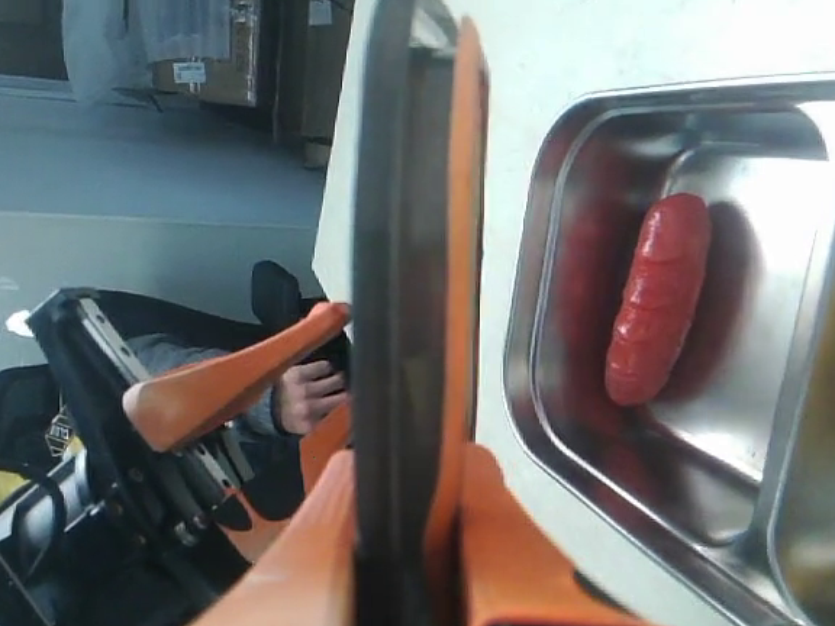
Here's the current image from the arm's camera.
Longest side of the sausage near (x=669, y=264) — how long?
Answer:
9.0 cm
Depth of the sausage near (x=669, y=264) from the viewer?
Answer:
28.2 cm
